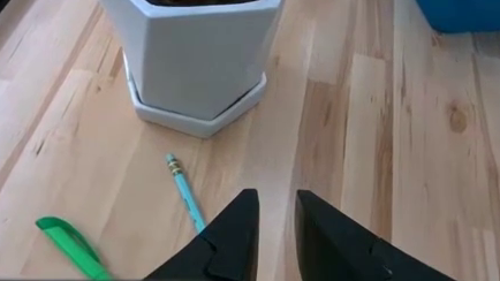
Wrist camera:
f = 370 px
If motion from the teal pencil located at (174, 167)'s position to the green pen located at (62, 233)'s position continued one more equal step, would it end up to the right or left of the green pen located at (62, 233)?
left
Are both of these false from the camera's view: 'the teal pencil located at (174, 167) is left of the gripper' and 'the gripper is right of the teal pencil located at (174, 167)'?
no
If the green pen located at (62, 233) were pushed sideways toward the image's middle, would it go left or right?
right
